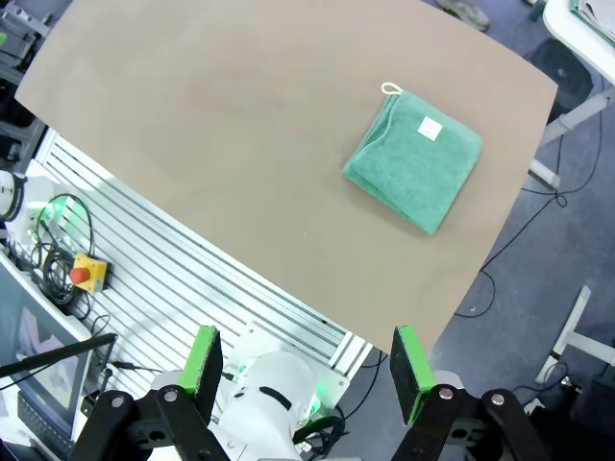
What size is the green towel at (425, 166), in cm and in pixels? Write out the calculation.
Real size ≈ 16.7 cm
Edge pixels: (369, 130), (459, 188)
Size in pixels = √((459 - 369)² + (188 - 130)²) = 107 px
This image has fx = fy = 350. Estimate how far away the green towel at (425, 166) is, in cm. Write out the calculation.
Distance from the camera = focal length × real size / size in pixels = 350 × 16.7 / 107 = 54.6 cm
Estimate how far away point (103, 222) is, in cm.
75.3
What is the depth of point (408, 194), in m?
0.503
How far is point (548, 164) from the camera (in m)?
1.319
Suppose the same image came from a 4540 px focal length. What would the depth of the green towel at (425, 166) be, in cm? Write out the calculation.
Distance from the camera = focal length × real size / size in pixels = 4540 × 16.7 / 107 = 708.6 cm
